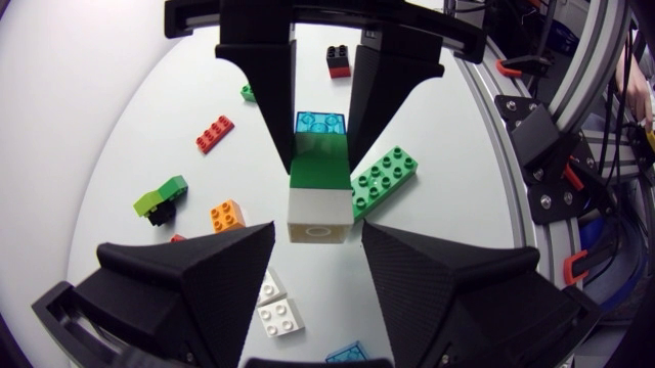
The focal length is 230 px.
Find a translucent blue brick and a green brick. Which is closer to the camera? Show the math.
Translucent blue brick: at (312, 122), depth ~ 14.4 cm
Green brick: at (379, 182), depth ~ 21.9 cm
Compare the depths: 14.4 < 21.9
Closer: translucent blue brick
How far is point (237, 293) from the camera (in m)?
0.068
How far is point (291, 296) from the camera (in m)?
0.198
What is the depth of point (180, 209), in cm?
28.2
